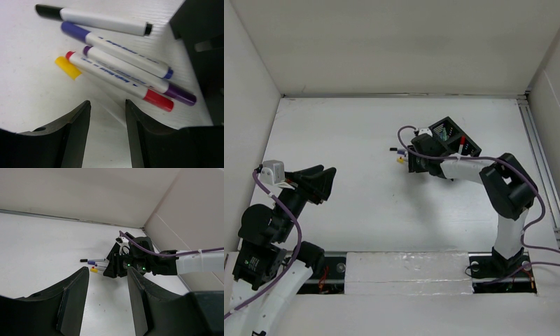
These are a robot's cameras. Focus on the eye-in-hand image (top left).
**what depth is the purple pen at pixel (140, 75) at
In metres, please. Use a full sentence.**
The purple pen at pixel (140, 75) lies at roughly 0.14 m from the camera.

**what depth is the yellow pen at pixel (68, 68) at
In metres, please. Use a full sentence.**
The yellow pen at pixel (68, 68) lies at roughly 0.15 m from the camera.

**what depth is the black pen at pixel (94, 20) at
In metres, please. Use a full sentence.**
The black pen at pixel (94, 20) lies at roughly 0.14 m from the camera.

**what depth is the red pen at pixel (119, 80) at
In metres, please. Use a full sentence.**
The red pen at pixel (119, 80) lies at roughly 0.14 m from the camera.

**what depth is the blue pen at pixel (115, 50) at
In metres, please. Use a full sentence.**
The blue pen at pixel (115, 50) lies at roughly 0.13 m from the camera.

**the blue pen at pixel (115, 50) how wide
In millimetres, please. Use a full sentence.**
Measured across, the blue pen at pixel (115, 50) comes to 13 mm.

